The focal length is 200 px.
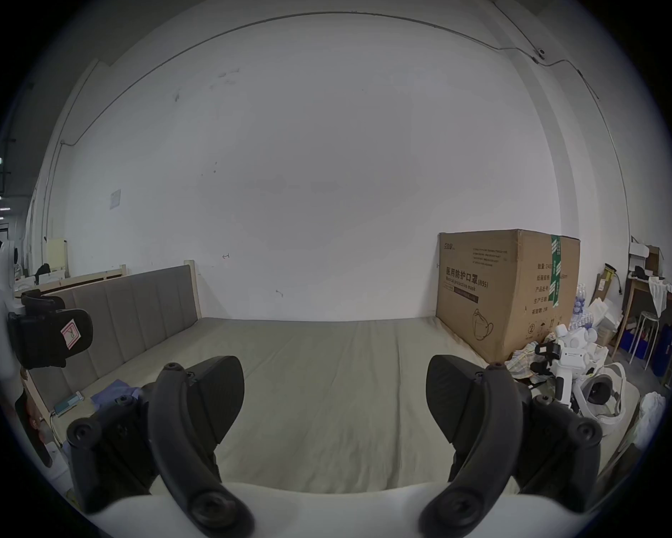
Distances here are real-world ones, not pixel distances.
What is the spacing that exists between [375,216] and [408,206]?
19.7 cm

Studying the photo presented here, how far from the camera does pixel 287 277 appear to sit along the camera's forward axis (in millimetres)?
1100

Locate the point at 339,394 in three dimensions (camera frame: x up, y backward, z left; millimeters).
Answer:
(-365, -519, -12)

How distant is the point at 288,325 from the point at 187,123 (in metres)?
1.63

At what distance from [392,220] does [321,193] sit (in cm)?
41.4

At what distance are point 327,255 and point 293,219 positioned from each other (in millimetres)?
272

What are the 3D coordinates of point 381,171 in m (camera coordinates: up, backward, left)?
(0.537, -1.013, -0.253)

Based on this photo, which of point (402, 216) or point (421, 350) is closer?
point (421, 350)

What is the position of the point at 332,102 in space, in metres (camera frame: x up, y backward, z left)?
(1.003, -0.958, 0.020)

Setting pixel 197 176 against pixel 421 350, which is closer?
pixel 421 350

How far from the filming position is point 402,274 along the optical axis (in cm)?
109.2

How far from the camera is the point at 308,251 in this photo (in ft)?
3.54

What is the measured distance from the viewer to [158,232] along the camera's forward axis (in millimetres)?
1071

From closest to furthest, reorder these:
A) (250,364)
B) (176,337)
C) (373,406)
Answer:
(373,406), (250,364), (176,337)

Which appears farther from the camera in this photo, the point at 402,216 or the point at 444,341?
the point at 402,216

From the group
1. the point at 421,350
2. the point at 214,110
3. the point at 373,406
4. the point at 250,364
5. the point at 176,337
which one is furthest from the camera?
the point at 214,110

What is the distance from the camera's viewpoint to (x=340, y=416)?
0.43 meters

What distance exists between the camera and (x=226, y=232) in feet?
3.52

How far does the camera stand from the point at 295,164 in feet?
3.34

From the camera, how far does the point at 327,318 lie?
44.30 inches

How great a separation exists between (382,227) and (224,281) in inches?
38.23

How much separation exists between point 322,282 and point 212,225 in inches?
29.85

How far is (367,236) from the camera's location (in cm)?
106.7
